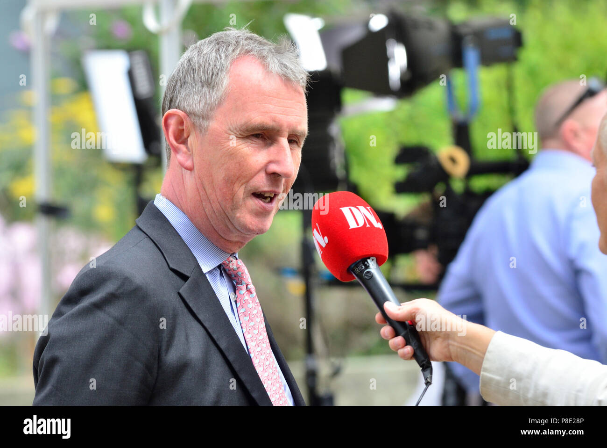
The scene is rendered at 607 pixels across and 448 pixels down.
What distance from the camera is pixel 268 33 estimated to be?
20.0 feet

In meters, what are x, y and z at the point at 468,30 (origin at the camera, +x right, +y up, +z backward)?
(0.94, 1.10, -3.48)

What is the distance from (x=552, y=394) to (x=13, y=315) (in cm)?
507

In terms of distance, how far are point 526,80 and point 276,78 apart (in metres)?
5.23

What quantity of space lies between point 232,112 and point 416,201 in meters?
4.36

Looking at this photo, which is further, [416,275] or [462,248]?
[416,275]

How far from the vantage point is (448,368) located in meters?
3.55

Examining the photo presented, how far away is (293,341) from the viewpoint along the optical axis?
6.05m

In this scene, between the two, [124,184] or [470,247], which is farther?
[124,184]

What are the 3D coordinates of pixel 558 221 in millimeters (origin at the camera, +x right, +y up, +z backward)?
(1105, 9, -2639)

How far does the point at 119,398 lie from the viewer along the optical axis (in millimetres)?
1001

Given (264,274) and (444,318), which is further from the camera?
(264,274)

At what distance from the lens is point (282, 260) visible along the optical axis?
19.6 ft

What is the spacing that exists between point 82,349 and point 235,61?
626 mm

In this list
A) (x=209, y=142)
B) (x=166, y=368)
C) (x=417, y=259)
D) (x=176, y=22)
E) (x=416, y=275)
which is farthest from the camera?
(x=416, y=275)

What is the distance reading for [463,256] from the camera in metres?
3.12

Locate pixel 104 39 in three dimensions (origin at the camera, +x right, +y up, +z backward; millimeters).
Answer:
(-2001, 1855, -6113)

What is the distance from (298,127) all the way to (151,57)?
5.35 meters

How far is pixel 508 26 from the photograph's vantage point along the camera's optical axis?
3.43m

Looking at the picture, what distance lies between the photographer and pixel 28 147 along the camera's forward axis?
590 centimetres

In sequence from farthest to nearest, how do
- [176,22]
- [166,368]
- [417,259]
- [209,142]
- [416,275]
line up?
[416,275]
[417,259]
[176,22]
[209,142]
[166,368]

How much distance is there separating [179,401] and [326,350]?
105 inches

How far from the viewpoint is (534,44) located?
5.84m
